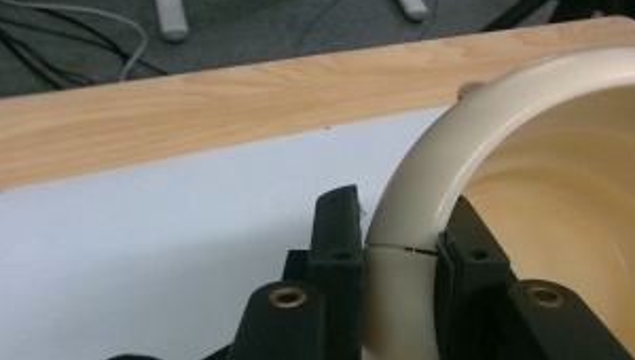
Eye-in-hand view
### Distance from the spot at (147, 250) to the spot at (79, 45)? Measure in cm.
123.3

### is the spot at (66, 11) nearer to camera compared to the spot at (276, 191)
Nope.

### which is deeper the spot at (327, 20) or the spot at (147, 250)
spot at (327, 20)

